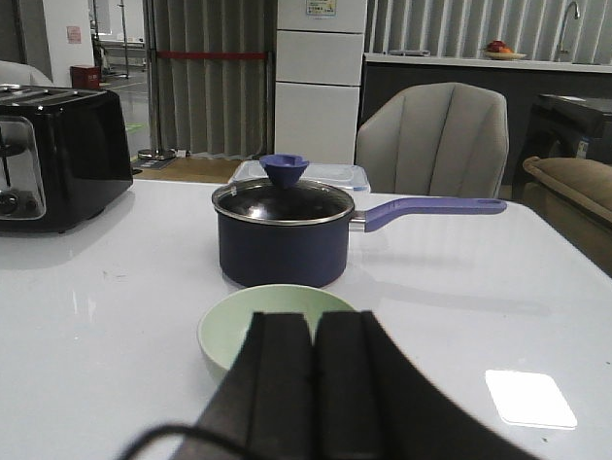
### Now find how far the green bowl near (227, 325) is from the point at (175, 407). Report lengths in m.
0.080 metres.

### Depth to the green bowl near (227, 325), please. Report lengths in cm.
43.2 centimetres.

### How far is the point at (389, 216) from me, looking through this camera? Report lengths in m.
0.603 metres.

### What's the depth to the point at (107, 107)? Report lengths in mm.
773 millimetres.

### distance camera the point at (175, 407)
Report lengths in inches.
15.2 inches.

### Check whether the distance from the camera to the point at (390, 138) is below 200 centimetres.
Yes.

